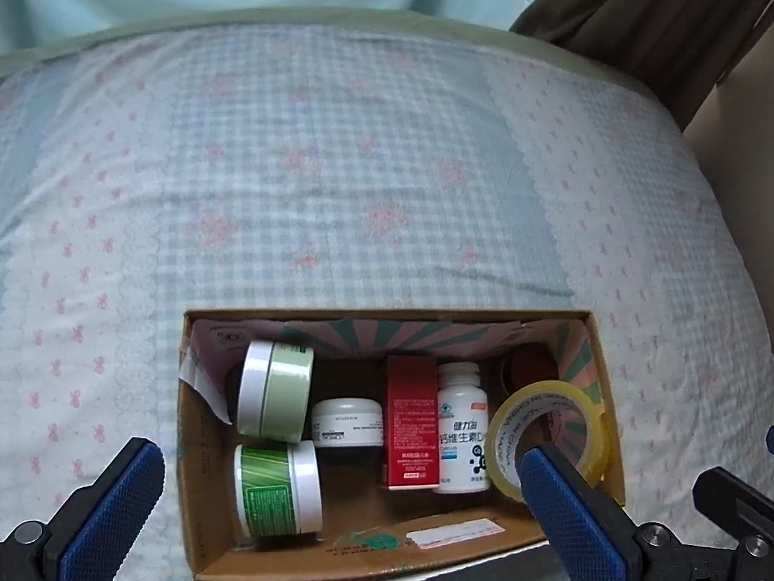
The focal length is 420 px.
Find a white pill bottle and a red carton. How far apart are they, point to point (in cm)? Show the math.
White pill bottle: pixel (460, 400), depth ≈ 32.0 cm
Red carton: pixel (411, 375), depth ≈ 32.6 cm
Gap across the image ≈ 4.4 cm
Depth gap = 32.6 - 32.0 = 0.6 cm
Distance = √(gap across the image² + depth gap²) = √(4.4² + 0.6²) = 4.4 cm
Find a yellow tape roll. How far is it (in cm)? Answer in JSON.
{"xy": [544, 397], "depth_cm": 30.1}
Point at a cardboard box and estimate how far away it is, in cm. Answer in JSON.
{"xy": [376, 534], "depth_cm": 28.6}
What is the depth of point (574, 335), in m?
0.32
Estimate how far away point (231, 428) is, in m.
0.32
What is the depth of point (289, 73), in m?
0.46
